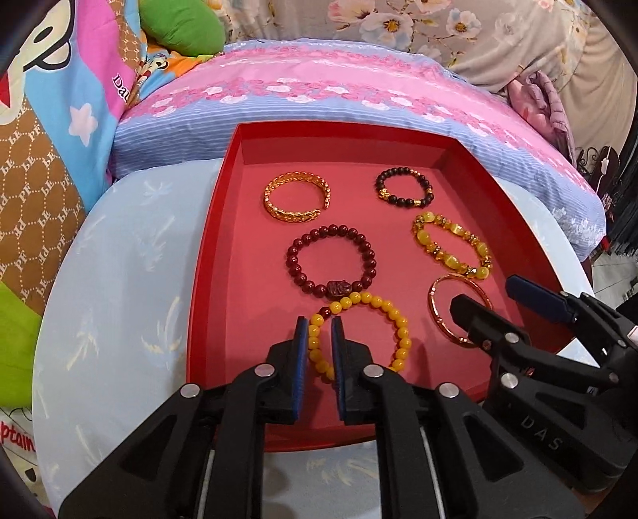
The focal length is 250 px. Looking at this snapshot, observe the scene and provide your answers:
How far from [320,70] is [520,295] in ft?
1.67

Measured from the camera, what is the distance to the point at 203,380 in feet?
0.29

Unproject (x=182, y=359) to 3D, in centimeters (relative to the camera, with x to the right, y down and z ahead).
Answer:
(-8.3, 6.1, 12.4)

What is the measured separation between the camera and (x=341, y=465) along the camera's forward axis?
97 mm

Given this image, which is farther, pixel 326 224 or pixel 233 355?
pixel 326 224

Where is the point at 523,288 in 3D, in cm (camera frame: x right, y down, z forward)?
(14.1, 2.0, 12.6)

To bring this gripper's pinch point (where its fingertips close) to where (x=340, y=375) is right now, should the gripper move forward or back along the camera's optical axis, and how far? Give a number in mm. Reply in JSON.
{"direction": "back", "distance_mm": 53}

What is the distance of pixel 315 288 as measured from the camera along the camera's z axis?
15.4 centimetres

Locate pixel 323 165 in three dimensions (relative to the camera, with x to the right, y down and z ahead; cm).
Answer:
(0.5, -9.6, 23.7)

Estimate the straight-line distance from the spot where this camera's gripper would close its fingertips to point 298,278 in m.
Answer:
0.04

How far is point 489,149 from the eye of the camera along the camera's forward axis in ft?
0.94

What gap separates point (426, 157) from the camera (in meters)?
0.25

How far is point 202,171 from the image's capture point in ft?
0.75

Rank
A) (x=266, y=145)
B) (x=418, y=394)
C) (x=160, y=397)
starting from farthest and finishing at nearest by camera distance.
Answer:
(x=266, y=145)
(x=160, y=397)
(x=418, y=394)

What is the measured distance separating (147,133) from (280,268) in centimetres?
27.9

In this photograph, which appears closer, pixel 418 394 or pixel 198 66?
pixel 418 394

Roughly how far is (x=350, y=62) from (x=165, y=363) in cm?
71.2

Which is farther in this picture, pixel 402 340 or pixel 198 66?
pixel 198 66

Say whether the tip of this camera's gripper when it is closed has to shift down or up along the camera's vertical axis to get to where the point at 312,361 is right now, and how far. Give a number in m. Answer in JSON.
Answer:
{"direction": "down", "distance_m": 0.022}

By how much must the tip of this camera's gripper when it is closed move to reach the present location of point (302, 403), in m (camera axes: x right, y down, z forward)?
(-0.009, 0.043, -0.014)

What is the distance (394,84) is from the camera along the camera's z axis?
396 millimetres

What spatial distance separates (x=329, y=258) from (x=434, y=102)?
0.41 metres

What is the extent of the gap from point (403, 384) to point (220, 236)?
0.13 m

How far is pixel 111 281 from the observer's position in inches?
5.74

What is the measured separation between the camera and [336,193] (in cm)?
21.5

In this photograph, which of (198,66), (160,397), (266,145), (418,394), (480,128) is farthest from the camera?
(198,66)

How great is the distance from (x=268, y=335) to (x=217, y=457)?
0.10 meters
